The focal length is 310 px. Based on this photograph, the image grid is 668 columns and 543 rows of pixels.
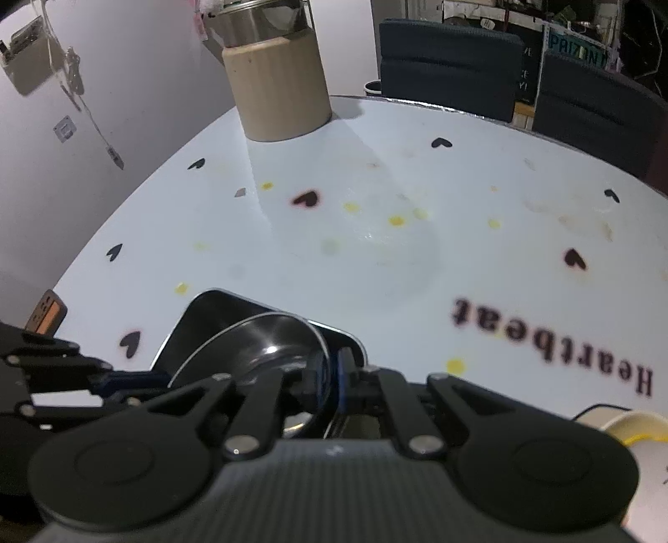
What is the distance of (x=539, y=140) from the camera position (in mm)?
359

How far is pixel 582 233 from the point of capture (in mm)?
257

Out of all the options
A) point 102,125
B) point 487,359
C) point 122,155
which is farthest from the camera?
point 122,155

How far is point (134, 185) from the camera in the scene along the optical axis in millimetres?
756

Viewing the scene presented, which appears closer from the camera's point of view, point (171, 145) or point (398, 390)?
point (398, 390)

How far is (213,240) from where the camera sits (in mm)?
316

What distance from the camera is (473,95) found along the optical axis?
0.64 m

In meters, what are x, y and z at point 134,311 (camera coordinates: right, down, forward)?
(-0.214, 0.029, 0.278)

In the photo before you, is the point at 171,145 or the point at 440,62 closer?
the point at 440,62

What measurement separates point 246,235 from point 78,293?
0.26 metres

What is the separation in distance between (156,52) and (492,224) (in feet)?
3.20

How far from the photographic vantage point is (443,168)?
0.33 m

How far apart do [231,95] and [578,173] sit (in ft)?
3.55

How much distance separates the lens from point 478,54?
1.766ft

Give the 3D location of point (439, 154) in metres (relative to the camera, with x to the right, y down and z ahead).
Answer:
(0.131, -0.163, 0.351)

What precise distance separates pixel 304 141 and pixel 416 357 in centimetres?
33.2

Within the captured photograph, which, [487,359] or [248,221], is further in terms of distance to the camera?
[248,221]

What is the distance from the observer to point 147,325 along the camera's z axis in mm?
266

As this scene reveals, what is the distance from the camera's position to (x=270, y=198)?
1.121 ft

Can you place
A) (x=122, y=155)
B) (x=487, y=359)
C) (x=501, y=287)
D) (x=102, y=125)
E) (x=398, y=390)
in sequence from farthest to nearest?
(x=122, y=155)
(x=102, y=125)
(x=501, y=287)
(x=487, y=359)
(x=398, y=390)

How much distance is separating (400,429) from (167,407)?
0.06 m

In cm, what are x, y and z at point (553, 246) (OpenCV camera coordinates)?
(21.9, -3.8, 25.4)

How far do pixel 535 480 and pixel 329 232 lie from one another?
0.904ft
